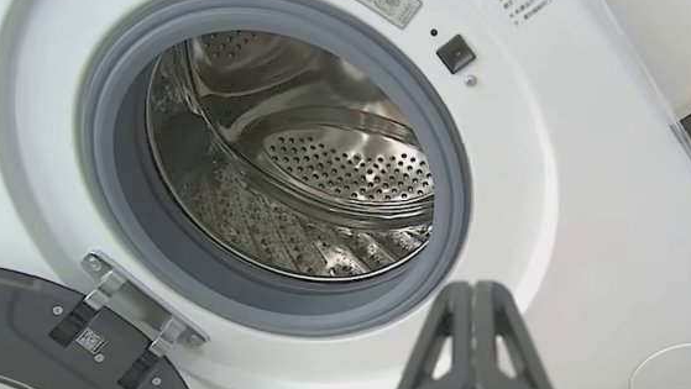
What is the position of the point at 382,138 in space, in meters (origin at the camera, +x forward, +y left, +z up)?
(0.921, -0.055, 0.081)

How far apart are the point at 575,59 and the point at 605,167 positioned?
8.8cm

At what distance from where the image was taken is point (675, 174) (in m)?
0.44

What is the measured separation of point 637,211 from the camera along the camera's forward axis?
46.1cm

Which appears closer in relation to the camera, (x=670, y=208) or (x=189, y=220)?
(x=670, y=208)

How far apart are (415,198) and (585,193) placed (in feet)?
1.61

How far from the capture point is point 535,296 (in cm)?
52.2

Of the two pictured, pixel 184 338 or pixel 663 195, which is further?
pixel 184 338

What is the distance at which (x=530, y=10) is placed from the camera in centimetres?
40.9

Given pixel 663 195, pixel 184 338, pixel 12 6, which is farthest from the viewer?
pixel 184 338

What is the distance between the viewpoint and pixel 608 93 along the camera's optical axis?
0.42 metres

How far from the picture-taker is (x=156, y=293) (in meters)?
0.66

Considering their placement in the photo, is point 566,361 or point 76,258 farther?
point 76,258

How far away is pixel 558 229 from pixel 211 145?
601mm

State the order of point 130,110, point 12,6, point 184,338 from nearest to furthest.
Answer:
point 12,6 → point 130,110 → point 184,338

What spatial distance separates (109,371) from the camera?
2.000 ft

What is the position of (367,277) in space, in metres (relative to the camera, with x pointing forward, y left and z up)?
(0.641, -0.022, -0.087)

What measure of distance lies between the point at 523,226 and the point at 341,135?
46.7 centimetres

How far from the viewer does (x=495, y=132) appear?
47.8 cm

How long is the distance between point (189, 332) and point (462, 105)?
38.5 centimetres

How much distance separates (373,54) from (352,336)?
29.3 cm

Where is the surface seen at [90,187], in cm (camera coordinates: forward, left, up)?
(60.7, 22.7, 0.4)

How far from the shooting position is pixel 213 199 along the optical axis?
908 millimetres
